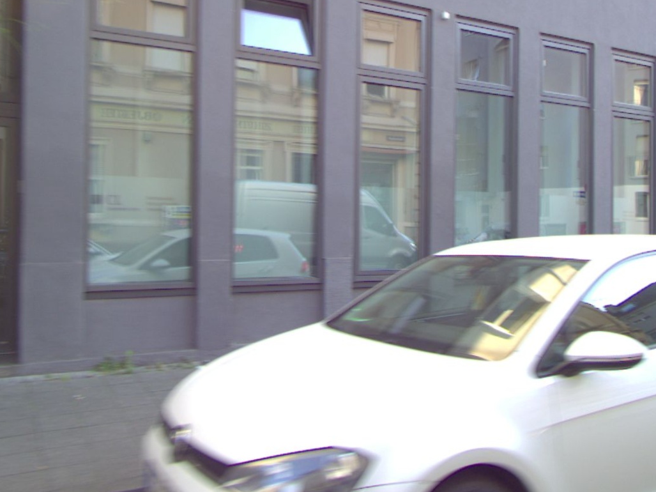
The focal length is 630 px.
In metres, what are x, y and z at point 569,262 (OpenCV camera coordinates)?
(1.13, 0.07, 3.00)

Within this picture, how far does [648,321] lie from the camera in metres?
3.36

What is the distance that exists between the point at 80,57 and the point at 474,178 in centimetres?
550

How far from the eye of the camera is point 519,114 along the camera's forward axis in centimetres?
831

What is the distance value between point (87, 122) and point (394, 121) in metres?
3.83

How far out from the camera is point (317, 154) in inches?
274

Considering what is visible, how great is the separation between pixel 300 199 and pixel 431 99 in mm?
2005

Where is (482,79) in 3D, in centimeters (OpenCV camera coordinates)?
(198, -205, 803)

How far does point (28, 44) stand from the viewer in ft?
17.7

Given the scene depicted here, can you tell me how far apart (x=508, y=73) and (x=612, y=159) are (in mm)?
3148

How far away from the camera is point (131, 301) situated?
5976mm

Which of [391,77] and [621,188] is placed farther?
[621,188]

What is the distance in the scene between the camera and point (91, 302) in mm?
5816

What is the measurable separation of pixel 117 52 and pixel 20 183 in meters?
1.78

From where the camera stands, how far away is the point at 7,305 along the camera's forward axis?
5.89 metres

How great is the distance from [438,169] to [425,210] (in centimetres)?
51

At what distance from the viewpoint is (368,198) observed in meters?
7.63

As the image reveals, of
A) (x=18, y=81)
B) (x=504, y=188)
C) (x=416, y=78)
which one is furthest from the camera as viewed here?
(x=504, y=188)

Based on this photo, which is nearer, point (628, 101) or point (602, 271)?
point (602, 271)

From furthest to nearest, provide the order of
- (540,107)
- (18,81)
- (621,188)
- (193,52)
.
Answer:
(621,188) > (540,107) > (193,52) > (18,81)

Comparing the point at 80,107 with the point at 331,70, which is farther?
the point at 331,70

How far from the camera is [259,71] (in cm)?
727

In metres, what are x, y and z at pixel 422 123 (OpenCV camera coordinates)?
(1.14, -1.42, 7.54)
